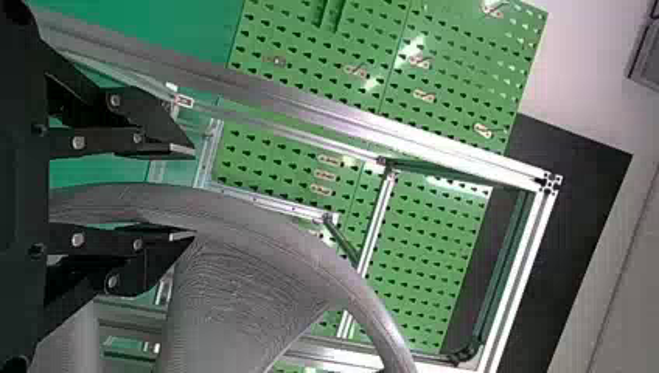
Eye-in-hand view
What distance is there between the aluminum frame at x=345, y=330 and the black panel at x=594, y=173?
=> roughly 52.2 inches
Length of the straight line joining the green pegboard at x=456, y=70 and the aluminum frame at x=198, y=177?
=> roughly 36.4 inches
